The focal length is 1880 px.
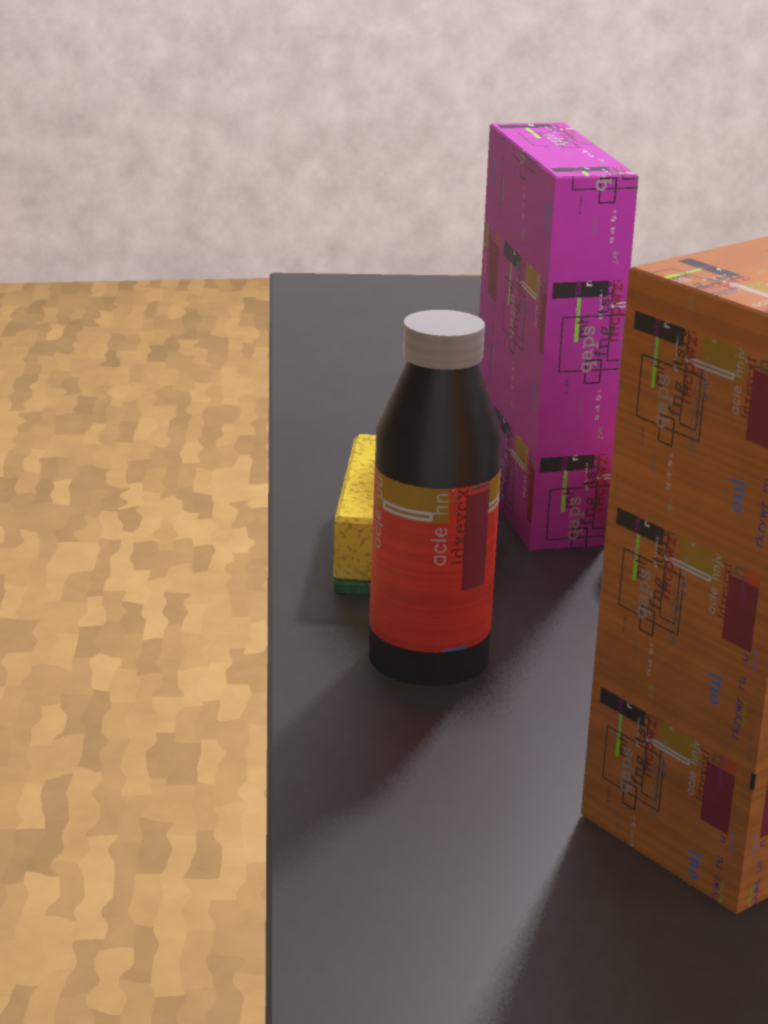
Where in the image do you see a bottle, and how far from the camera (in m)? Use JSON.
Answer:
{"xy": [435, 507], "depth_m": 0.702}

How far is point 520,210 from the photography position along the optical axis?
2.715 ft

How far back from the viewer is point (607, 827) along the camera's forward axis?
0.644 metres

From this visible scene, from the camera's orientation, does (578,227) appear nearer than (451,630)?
No

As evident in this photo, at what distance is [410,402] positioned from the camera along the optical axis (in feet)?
2.285

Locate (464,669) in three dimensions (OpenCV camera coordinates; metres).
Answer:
(0.031, 0.062, 0.735)

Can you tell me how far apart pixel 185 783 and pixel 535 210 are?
1.243 m

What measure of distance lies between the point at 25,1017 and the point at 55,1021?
2.7cm

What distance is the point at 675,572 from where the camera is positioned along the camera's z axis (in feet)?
1.930

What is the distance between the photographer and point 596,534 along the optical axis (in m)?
0.852

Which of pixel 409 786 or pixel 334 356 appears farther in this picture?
pixel 334 356

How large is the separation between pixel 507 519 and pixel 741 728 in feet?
1.014

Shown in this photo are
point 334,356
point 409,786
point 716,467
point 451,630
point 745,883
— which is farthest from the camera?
point 334,356

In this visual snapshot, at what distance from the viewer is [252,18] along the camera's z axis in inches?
131.81

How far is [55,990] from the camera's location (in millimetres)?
1641

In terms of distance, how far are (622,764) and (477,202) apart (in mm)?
3006

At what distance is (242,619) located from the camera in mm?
2285

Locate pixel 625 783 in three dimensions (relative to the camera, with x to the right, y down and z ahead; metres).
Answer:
(0.081, 0.091, 0.631)
